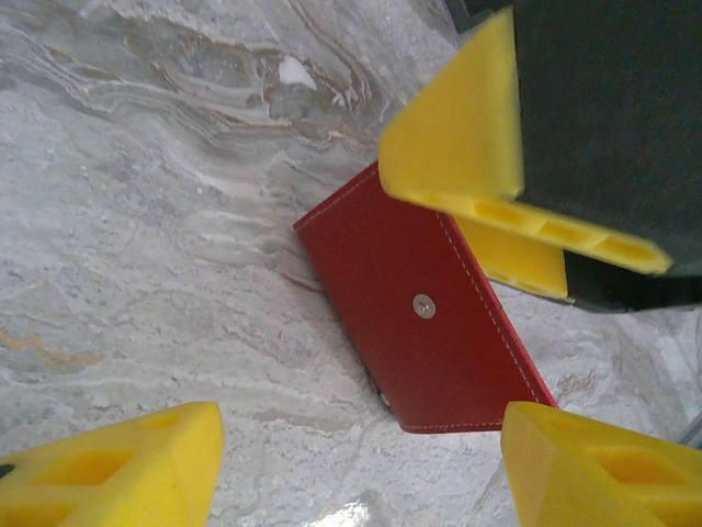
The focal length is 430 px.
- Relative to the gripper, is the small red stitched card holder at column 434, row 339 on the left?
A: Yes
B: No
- B
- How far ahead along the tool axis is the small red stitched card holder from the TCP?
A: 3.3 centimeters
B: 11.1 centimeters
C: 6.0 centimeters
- C
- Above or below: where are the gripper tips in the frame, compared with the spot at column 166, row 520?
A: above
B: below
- A
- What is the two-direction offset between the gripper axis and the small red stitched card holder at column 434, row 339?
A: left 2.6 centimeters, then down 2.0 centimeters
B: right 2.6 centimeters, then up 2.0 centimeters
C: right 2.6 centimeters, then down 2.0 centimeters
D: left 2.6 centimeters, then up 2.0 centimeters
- C
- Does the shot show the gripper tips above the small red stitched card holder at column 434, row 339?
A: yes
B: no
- B
